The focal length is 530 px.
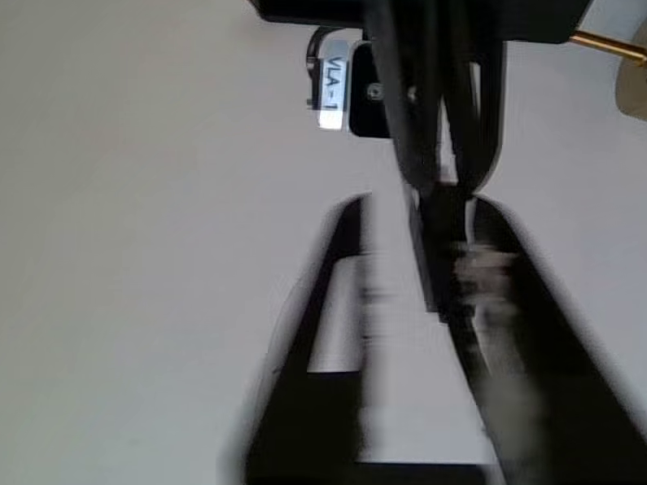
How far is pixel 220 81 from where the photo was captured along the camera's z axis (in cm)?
51.5

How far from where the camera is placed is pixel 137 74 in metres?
0.510

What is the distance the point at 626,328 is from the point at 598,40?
28.1cm

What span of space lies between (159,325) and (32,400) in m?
0.106

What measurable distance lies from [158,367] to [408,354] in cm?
20.6

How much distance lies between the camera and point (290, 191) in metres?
0.490

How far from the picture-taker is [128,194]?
479 millimetres

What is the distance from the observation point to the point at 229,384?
44.1cm

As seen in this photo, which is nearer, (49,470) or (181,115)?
(49,470)

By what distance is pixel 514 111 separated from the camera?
537 millimetres

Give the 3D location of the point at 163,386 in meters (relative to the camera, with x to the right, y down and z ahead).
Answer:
(-0.127, 0.115, 0.438)

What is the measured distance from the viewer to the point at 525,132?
529 mm

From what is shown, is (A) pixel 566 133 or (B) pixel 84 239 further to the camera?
(A) pixel 566 133

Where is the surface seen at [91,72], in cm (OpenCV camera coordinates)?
(-21.4, -15.9, 50.8)

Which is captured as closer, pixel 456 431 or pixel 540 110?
pixel 456 431

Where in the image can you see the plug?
(439, 251)

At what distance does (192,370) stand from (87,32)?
33.3 centimetres

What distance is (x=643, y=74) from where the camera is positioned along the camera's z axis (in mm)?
494
